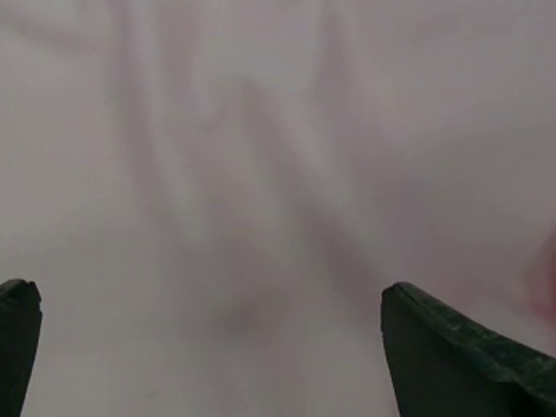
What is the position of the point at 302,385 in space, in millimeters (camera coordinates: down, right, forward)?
(67, 9, 236)

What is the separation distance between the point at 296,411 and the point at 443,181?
102 mm

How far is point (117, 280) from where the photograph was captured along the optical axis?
9.30 inches

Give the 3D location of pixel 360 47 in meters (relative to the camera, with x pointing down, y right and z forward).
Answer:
(-0.059, 0.030, 0.235)

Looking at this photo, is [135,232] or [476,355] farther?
[135,232]

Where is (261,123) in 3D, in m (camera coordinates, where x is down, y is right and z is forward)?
(-0.032, -0.007, 0.235)

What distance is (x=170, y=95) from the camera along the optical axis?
0.772ft

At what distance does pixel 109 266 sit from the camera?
0.236 metres

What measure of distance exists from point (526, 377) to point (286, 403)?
160 millimetres

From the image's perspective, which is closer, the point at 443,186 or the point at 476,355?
the point at 476,355

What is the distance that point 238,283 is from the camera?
0.774ft

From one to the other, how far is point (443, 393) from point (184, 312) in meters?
0.143

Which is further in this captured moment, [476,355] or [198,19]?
[198,19]

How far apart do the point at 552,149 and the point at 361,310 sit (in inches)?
3.58

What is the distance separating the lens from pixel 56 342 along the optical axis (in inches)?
9.31

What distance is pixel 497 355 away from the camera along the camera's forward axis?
0.097 m

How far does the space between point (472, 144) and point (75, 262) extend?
0.155 meters

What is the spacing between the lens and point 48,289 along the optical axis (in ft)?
0.776

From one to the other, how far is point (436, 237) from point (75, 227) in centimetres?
13.6

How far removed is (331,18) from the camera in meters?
0.235

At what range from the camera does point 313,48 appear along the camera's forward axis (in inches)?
9.24
